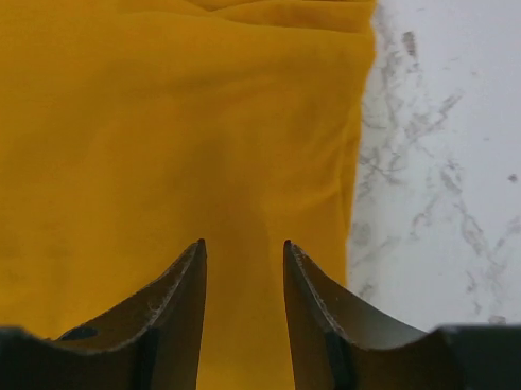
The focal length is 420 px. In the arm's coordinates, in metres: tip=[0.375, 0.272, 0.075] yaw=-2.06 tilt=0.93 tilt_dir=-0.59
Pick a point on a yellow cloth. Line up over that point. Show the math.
Yellow cloth: at (118, 109)
Where the gripper would land: (236, 248)
Error right in the image ≈ -0.047 m
Error up in the image ≈ 0.056 m
Image right, in the arm's axes = (cos(yaw), sin(yaw)) = (cos(-2.06), sin(-2.06)) = (-0.470, -0.883)
Image up, in the arm's axes = (-sin(yaw), cos(yaw)) = (0.883, -0.470)
Move = error right × image right + error up × image up = -0.047 × (-0.470, -0.883) + 0.056 × (0.883, -0.470) = (0.072, 0.015) m
New position = tip + move = (0.375, 0.272) + (0.072, 0.015) = (0.447, 0.287) m
Length of the move = √(0.072² + 0.015²) = 0.074 m
Already lined up (within 0.02 m)? 0.074 ≥ 0.02, so no
